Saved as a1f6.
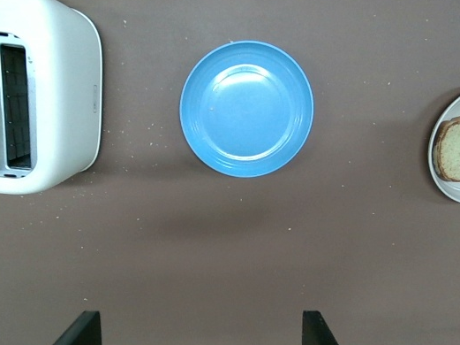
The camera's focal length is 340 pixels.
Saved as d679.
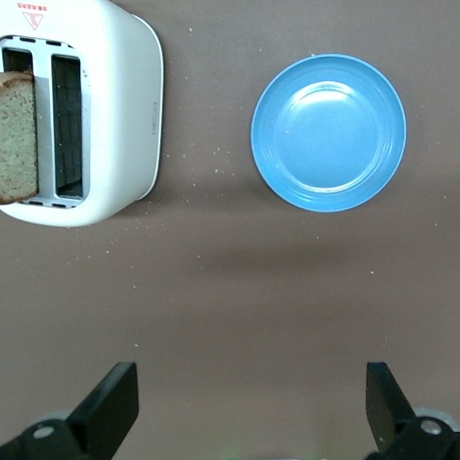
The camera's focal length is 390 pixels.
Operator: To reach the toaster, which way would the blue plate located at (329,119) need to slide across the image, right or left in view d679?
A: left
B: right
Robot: A: left
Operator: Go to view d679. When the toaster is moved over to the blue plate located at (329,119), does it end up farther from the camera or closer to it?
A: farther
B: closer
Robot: A: farther
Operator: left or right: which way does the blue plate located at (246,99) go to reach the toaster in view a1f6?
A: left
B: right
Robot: A: left
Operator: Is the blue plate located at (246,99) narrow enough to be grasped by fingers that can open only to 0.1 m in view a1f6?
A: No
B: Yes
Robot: A: No
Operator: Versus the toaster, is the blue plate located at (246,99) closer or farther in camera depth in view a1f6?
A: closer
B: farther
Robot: B: farther
